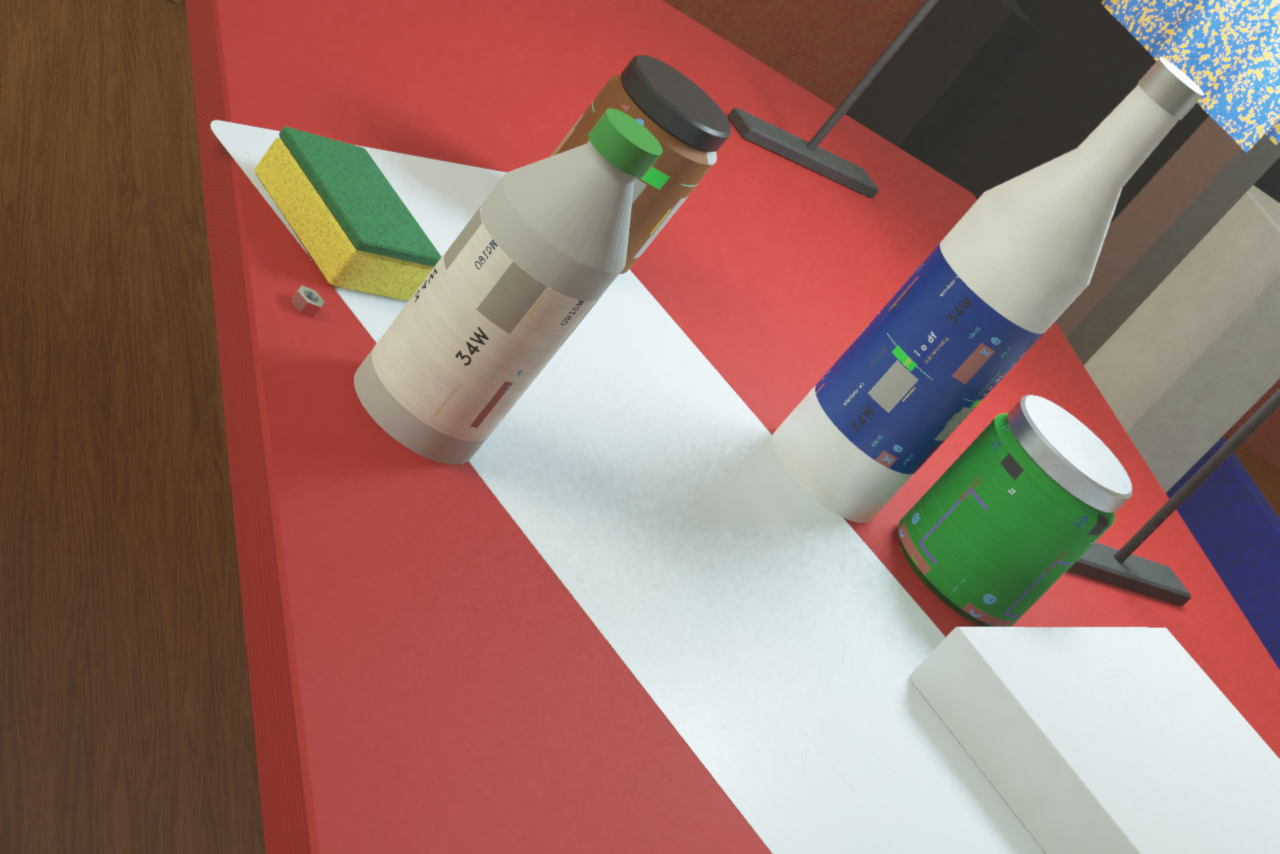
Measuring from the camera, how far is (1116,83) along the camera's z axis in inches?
136.79

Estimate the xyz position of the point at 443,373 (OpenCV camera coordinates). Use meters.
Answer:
(-0.086, -0.023, 0.927)

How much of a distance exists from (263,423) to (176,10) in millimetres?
2355

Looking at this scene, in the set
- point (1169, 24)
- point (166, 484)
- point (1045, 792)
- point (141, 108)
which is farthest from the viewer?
point (141, 108)

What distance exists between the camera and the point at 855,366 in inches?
46.57

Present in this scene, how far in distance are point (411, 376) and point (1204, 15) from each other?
29.97 inches

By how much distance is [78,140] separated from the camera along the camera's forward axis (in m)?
2.610

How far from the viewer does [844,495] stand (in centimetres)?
119.5

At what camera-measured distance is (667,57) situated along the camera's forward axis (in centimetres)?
169.7

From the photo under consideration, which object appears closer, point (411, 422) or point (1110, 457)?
point (411, 422)

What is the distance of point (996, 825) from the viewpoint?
1.032 metres

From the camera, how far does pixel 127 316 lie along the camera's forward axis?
2.372 m

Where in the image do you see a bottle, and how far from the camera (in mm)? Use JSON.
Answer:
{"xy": [507, 294], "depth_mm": 909}

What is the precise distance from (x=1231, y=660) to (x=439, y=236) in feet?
2.143

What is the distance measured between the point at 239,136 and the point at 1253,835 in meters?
0.642

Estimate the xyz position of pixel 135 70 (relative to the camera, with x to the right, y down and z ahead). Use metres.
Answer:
(-0.680, -0.481, 2.862)

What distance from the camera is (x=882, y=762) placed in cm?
100.6

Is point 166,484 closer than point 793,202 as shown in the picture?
No

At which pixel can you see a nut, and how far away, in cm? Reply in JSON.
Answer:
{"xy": [307, 301], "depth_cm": 97.4}
